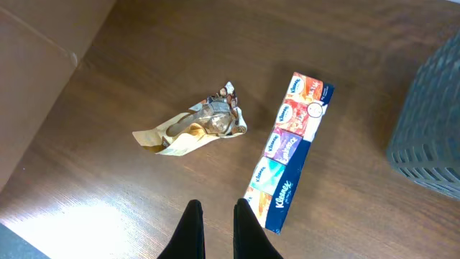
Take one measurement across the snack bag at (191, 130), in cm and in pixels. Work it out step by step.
True size ≈ 17.7 cm
Edges: (153, 151), (237, 107)
Apparent size = √((237 - 153)² + (151 - 107)²) = 95 px
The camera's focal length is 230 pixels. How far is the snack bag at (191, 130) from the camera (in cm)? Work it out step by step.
Depth = focal length × true size / apparent size = 230 × 17.7 / 95 = 42.9 cm
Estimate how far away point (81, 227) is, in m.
0.470
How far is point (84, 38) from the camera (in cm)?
54.3
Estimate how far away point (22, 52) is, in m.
0.441
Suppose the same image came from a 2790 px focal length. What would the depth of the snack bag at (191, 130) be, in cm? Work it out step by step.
Depth = focal length × true size / apparent size = 2790 × 17.7 / 95 = 519.8 cm
